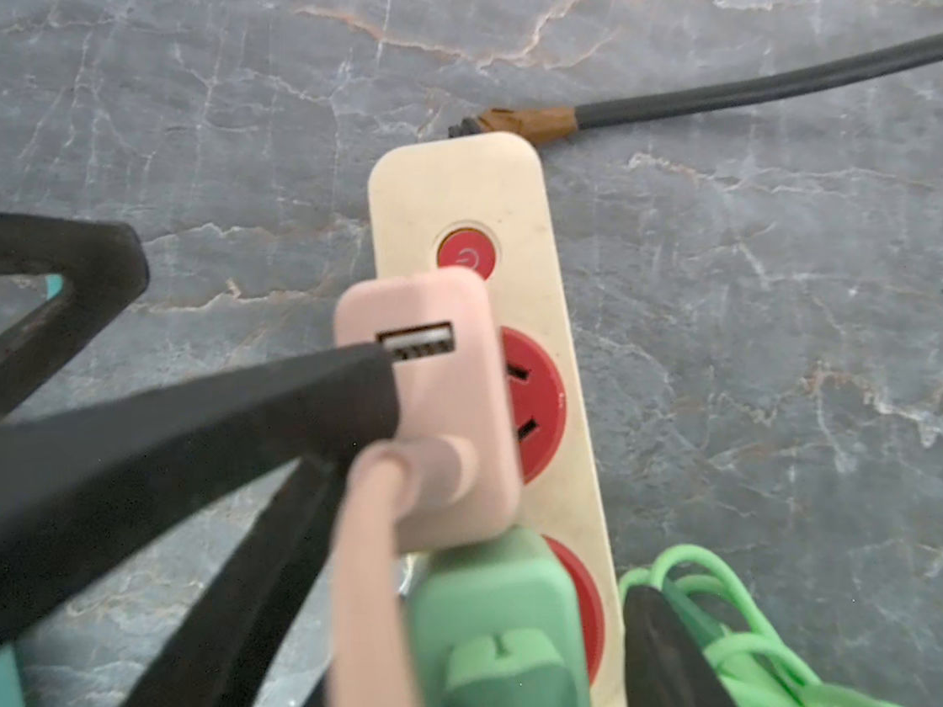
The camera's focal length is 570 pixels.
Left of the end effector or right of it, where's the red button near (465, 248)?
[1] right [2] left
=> 2
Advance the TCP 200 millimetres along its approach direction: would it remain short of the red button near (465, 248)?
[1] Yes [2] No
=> 2
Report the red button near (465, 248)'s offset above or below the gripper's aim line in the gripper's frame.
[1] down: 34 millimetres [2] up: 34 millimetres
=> 2
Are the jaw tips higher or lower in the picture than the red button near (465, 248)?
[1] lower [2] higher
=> 1
